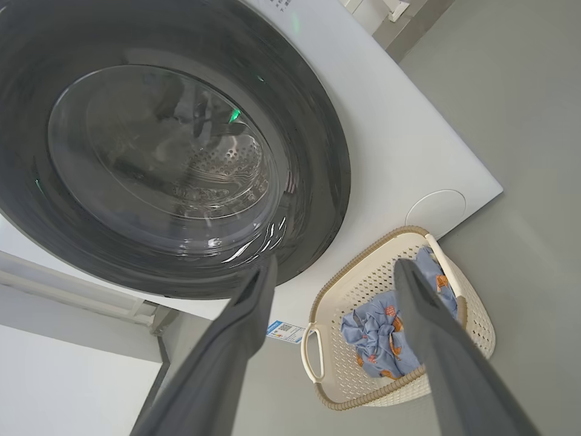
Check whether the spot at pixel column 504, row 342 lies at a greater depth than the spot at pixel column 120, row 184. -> no
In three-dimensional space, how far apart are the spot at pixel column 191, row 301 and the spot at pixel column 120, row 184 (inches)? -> about 10.3 in
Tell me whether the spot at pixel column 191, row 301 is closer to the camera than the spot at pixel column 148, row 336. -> yes
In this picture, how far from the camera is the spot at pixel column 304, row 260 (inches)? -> about 19.6 in
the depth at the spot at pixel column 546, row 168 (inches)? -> about 17.5 in
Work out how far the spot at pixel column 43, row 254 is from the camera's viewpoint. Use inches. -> about 21.0 in
